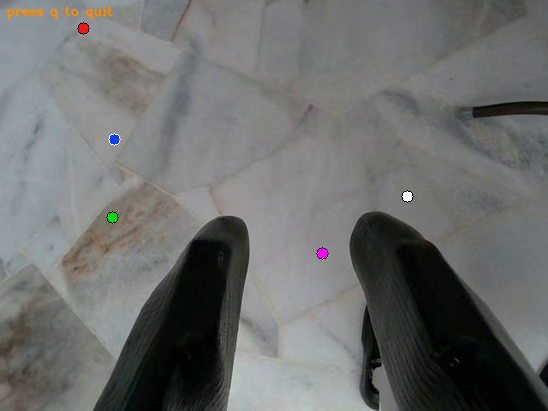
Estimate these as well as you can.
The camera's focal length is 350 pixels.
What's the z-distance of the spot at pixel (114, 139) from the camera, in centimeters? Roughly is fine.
Around 84 cm
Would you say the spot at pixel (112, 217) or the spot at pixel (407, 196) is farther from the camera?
The spot at pixel (112, 217)
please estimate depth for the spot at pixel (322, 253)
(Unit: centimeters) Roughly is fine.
Around 69 cm
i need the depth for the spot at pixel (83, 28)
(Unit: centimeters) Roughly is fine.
Around 93 cm
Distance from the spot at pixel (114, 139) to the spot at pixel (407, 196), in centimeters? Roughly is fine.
Around 69 cm
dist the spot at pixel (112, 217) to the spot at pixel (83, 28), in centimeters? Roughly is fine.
Around 54 cm
